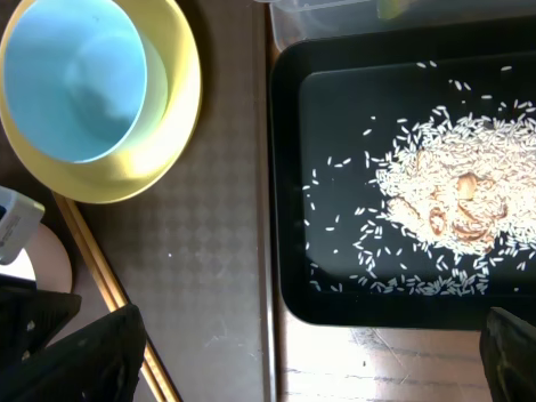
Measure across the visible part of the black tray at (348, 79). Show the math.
True span ≈ 19.4 cm
Opposite edges: (473, 24), (473, 328)
Span in the image = 328 - 24 = 304 px
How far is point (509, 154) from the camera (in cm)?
25.1
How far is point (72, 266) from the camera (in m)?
0.33
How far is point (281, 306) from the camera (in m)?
0.30
